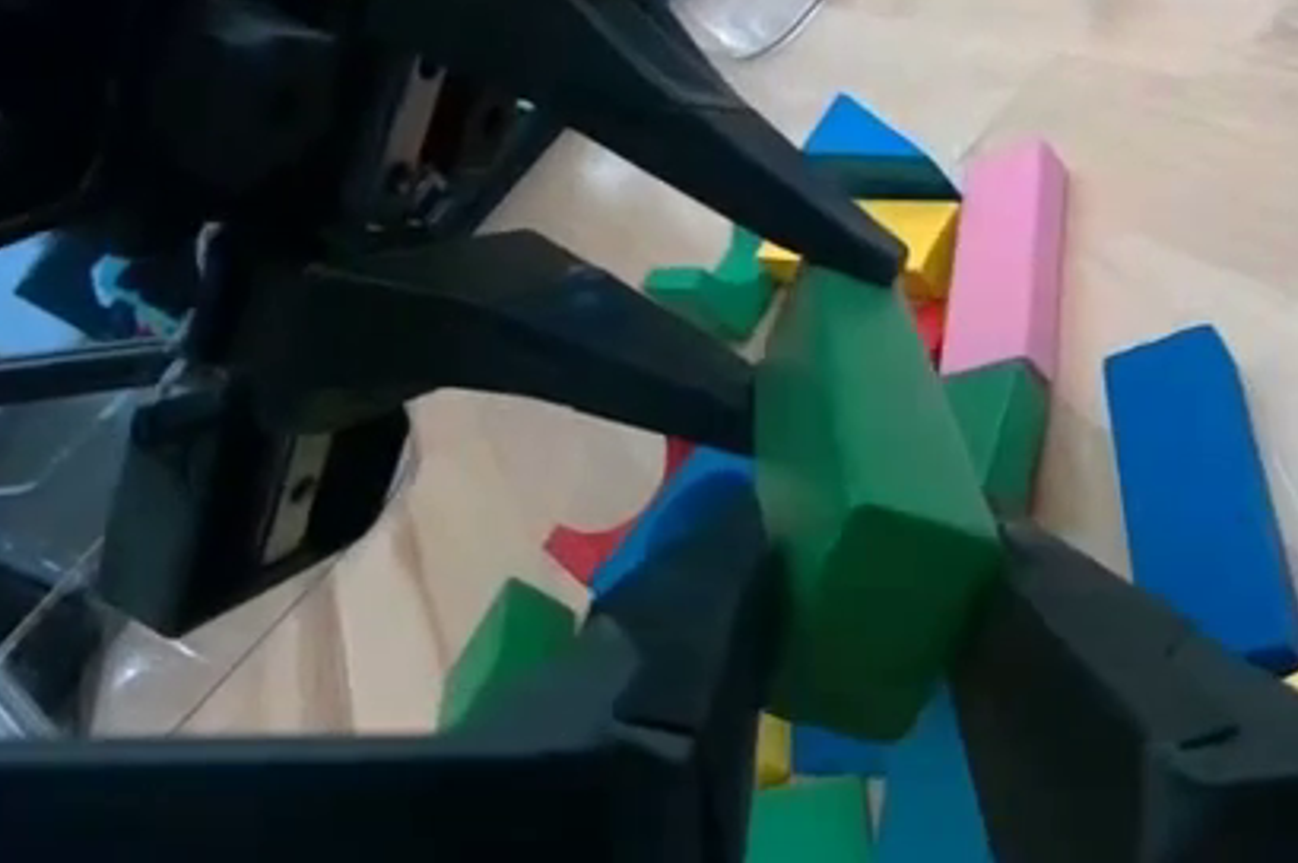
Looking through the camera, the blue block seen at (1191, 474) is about 19.7 cm away.
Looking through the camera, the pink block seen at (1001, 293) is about 25.6 cm away.
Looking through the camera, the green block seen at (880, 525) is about 8.6 cm away.
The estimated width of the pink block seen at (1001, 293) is 2.7 cm.
